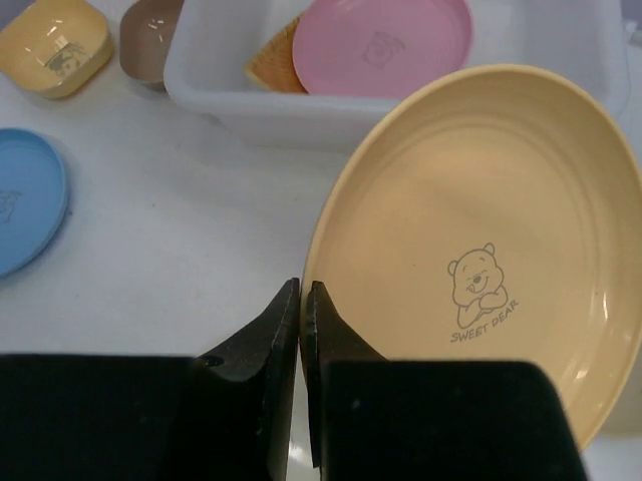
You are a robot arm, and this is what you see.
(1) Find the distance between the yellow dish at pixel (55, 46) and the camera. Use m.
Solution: roughly 0.546 metres
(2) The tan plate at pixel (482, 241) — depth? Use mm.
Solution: roughly 183 millimetres
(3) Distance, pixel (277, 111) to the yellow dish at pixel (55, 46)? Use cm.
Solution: roughly 42.8 centimetres
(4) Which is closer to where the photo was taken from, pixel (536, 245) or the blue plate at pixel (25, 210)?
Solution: pixel (536, 245)
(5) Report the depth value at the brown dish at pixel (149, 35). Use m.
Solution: roughly 0.523 metres
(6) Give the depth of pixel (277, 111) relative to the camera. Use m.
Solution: roughly 0.338 metres
